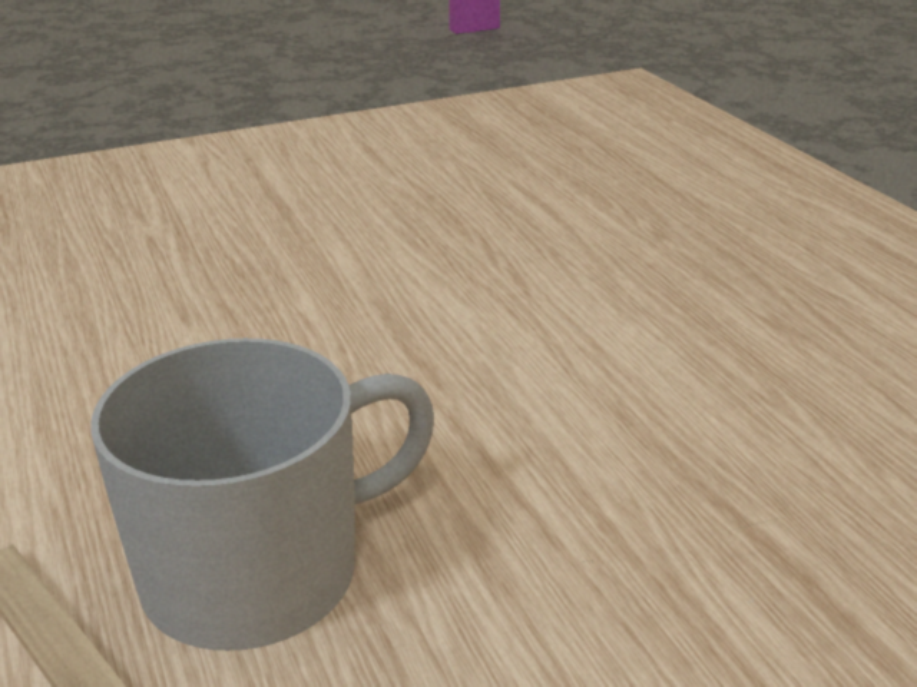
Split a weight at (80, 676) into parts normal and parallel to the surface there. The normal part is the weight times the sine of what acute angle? About 90°.
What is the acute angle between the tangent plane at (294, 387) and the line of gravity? About 1°.
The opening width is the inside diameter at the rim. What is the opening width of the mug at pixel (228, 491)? About 8.4 centimeters.
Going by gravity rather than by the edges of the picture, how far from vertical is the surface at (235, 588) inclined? About 3°.
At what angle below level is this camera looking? About 32°.
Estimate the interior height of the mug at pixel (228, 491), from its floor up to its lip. About 7.4 centimeters.
